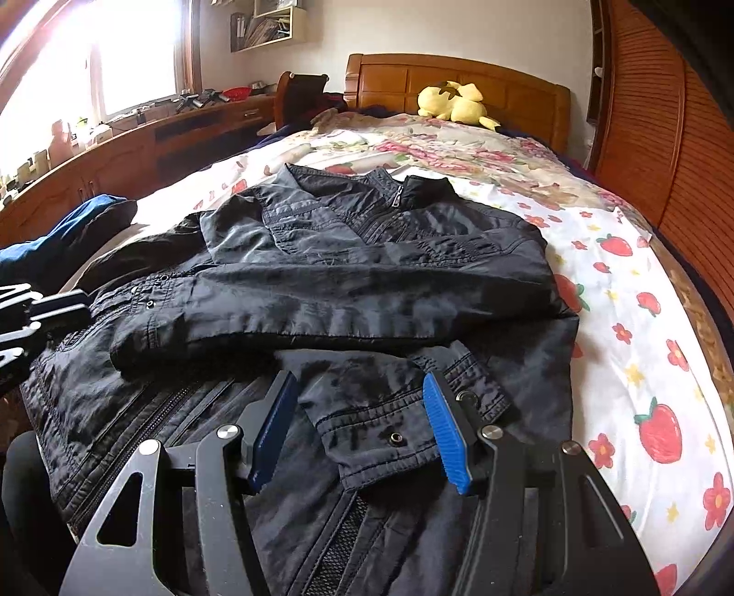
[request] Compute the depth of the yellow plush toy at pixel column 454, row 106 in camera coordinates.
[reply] Around 1.150 m.
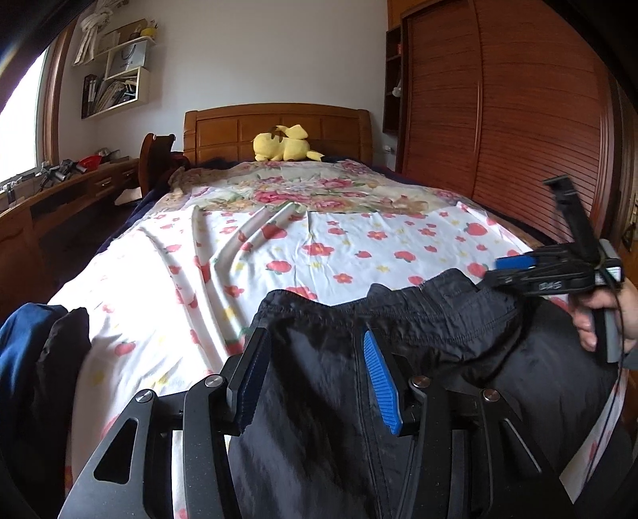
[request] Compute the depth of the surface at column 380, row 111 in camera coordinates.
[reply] Around 1.728 m.
